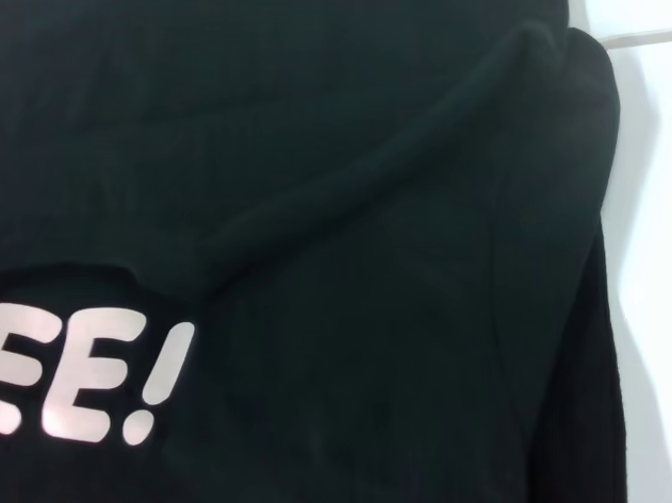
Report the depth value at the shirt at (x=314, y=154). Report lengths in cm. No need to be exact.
28 cm

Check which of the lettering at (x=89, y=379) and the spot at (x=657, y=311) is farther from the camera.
the lettering at (x=89, y=379)

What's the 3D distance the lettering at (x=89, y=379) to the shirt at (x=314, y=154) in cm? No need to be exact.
13 cm

